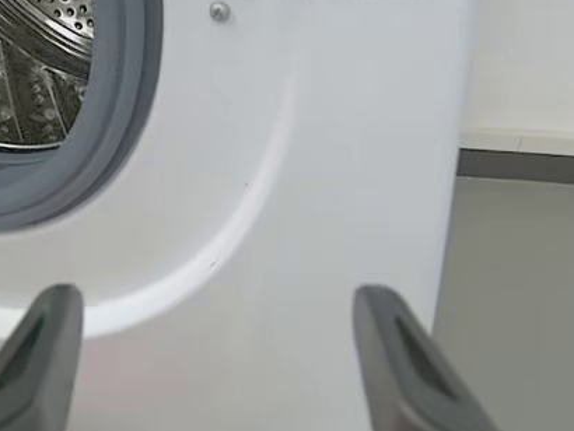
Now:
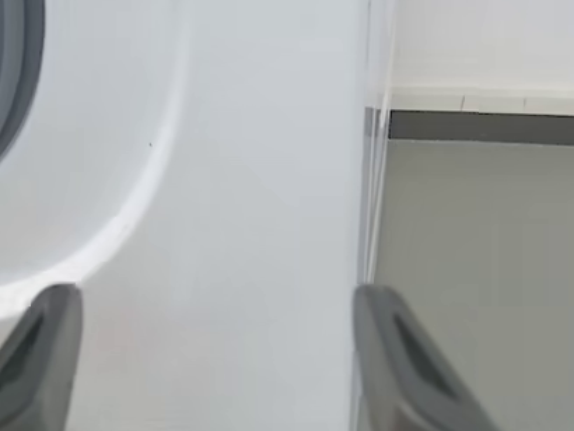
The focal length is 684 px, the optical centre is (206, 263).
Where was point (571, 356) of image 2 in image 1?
out of view
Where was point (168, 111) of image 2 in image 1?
[269, 156]
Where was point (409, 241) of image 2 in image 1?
[464, 277]
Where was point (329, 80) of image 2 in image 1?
[425, 136]
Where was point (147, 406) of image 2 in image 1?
[216, 427]
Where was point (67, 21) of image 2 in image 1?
[180, 71]
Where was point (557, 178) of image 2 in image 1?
out of view
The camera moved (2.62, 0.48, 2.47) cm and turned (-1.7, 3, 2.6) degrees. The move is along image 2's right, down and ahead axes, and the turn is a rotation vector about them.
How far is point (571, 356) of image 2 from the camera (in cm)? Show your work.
Same point in image 1: out of view, so can't triangulate
Depth by eye ≈ 64.9 cm
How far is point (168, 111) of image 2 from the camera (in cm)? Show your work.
Same point in image 1: (269, 156)
Lens distortion: small
Without the rotation = (269, 156) rotated by (1.7, -3, -2.6) degrees = (228, 134)
Parallax in x = 228 − 168 = 60 px
Pixels from centre = 228 − 206 = 22 px
Depth = (focal length × move right − pixels from centre × move ahead) / parallax = (684 × 2.62 − 22 × 2.47) / 60 = (1792.08 − 54.34) / 60 = 1737.74 / 60 = 29.0 cm
